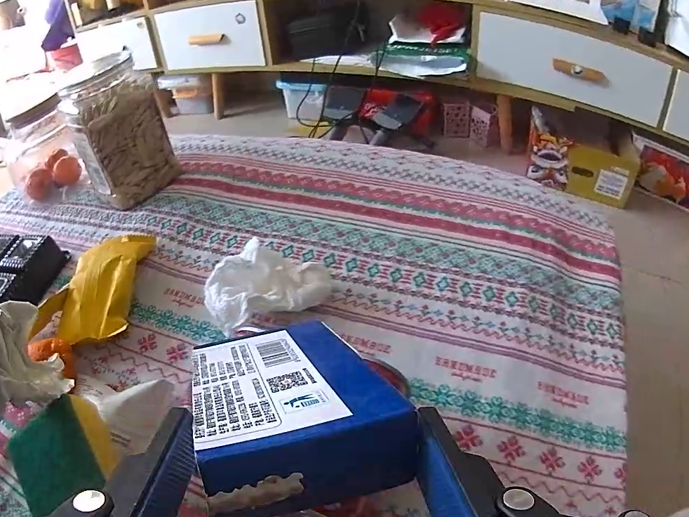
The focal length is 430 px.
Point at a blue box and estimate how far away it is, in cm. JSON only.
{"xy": [295, 427], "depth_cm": 10.3}
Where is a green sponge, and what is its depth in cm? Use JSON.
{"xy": [50, 453], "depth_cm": 17.3}
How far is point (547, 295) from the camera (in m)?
0.290
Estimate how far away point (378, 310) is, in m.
0.299
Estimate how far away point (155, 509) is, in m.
0.079
